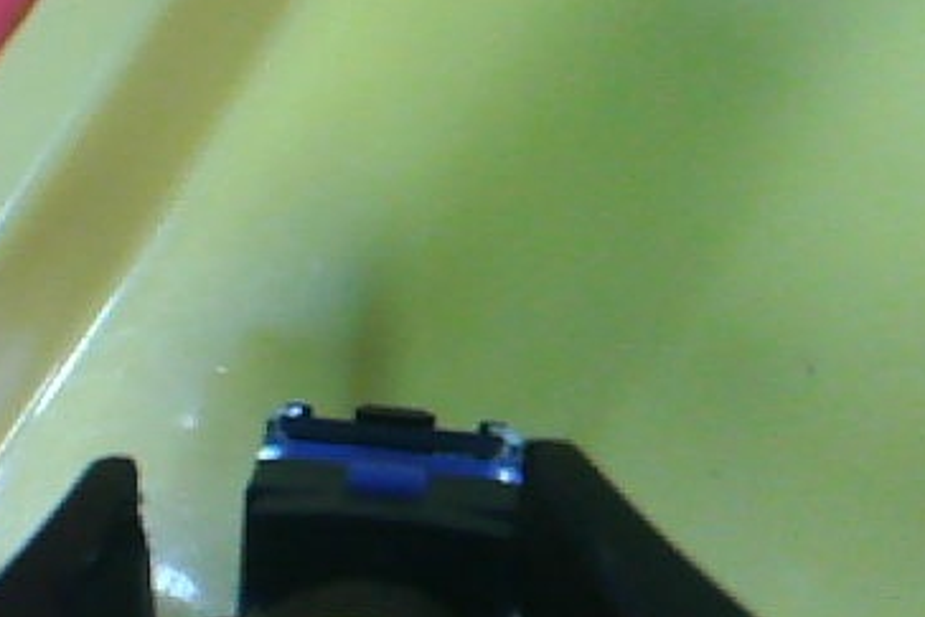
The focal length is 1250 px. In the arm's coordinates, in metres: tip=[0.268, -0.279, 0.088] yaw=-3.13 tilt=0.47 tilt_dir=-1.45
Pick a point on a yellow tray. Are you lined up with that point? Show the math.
Yellow tray: at (593, 34)
Going straight down, the gripper lands at: (354, 550)
Error right in the picture: about 0.034 m
Error up in the picture: about 0.065 m
Picture right, in the arm's axes = (cos(yaw), sin(yaw)) = (cos(-3.13), sin(-3.13)) = (-1.000, -0.012)
Picture up, in the arm's axes = (-sin(yaw), cos(yaw)) = (0.012, -1.000)
Move = error right * picture right + error up * picture up = 0.034 * (-1.000, -0.012) + 0.065 * (0.012, -1.000) = (-0.033, -0.065) m
Target = tip + move = (0.268, -0.279) + (-0.033, -0.065) = (0.235, -0.344) m
Distance to move = sqrt((-0.033)^2 + (-0.065)^2) = 0.073 m
Lined up (within 0.02 m)? 0.073 >= 0.02, so no
